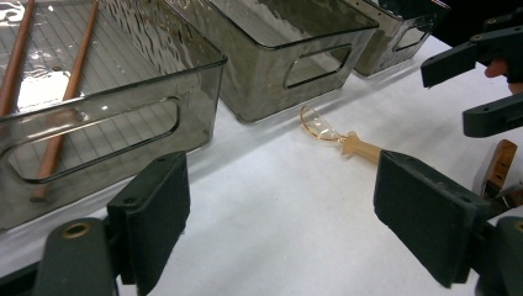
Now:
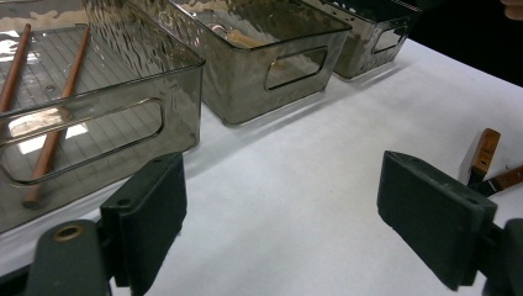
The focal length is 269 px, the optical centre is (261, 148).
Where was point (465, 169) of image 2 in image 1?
[479, 182]
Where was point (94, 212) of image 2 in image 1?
[102, 210]
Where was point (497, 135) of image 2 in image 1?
[514, 147]
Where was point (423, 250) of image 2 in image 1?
on the gripper
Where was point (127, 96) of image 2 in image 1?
[144, 95]
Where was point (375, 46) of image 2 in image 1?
[398, 43]
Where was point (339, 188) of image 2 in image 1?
[353, 196]
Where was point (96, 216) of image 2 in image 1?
[104, 214]
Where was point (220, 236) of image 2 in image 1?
[231, 242]
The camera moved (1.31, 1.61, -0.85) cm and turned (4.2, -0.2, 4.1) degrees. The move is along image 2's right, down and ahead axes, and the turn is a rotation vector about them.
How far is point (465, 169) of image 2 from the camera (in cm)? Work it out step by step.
Same point in image 1: (479, 182)
Lens distortion: small
Without the rotation = (479, 182) rotated by (-4.2, 0.2, -4.1) degrees = (485, 186)
Parallax in x = 485 − 465 = 20 px
Pixels from centre = 485 − 261 = 224 px
Depth = (focal length × move right − pixels from centre × move ahead) ÷ parallax = (269 × 1.31 − 224 × (-0.85)) ÷ 20 = (352.39 − (-190.4)) ÷ 20 = 542.79 ÷ 20 = 27.1 cm
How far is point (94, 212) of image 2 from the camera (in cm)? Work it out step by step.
Same point in image 1: (102, 210)
Lens distortion: small
Without the rotation = (102, 210) rotated by (-4.2, 0.2, -4.1) degrees = (106, 243)
Parallax in y = 243 − 212 = 31 px
Pixels from centre = 243 − 148 = 95 px
Depth = (focal length × move down − pixels from centre × move ahead) ÷ parallax = (269 × 1.61 − 95 × (-0.85)) ÷ 31 = (433.09 − (-80.75)) ÷ 31 = 513.84 ÷ 31 = 16.6 cm
